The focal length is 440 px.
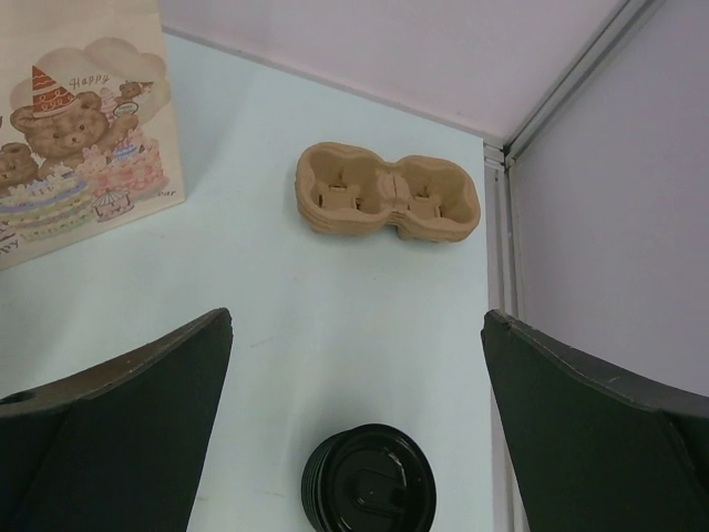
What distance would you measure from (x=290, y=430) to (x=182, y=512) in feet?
0.978

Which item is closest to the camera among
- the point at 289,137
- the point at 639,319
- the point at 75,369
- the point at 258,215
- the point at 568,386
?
the point at 568,386

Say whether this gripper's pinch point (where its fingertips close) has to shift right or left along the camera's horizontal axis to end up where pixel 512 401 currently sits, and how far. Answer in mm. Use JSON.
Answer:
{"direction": "right", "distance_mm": 44}

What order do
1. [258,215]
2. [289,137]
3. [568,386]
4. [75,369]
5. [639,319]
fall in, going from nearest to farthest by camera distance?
1. [568,386]
2. [75,369]
3. [639,319]
4. [258,215]
5. [289,137]

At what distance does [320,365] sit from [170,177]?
23.8cm

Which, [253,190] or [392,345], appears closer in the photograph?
[392,345]

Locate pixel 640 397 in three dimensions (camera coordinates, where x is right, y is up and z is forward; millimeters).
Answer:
(49, -22, 75)

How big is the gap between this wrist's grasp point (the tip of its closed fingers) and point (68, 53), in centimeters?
27.0

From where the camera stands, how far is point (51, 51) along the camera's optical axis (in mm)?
266

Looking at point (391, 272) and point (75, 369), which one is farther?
point (391, 272)

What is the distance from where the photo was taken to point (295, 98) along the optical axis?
0.593 meters

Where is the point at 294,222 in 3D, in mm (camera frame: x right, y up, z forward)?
(-75, 54, 498)

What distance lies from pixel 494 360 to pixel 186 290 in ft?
1.178

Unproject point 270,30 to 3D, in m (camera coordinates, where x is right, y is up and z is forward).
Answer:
(-0.122, 0.329, 0.594)

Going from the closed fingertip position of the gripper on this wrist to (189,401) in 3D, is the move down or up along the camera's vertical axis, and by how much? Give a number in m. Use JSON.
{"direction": "down", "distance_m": 0.018}

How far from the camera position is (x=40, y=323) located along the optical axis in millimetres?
376

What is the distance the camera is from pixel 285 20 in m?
0.579

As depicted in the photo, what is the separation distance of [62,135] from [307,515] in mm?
348

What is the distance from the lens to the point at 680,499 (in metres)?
0.061

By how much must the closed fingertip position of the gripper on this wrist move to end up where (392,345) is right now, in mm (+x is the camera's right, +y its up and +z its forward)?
(37, -64, 312)

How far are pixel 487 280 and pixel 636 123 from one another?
243mm

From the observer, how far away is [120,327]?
39.3cm

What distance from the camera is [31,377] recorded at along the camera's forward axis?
1.168ft

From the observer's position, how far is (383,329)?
46.7 cm

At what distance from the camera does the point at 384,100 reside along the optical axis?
2.172 ft

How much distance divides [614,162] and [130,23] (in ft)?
1.621

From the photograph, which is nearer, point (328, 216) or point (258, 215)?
point (328, 216)
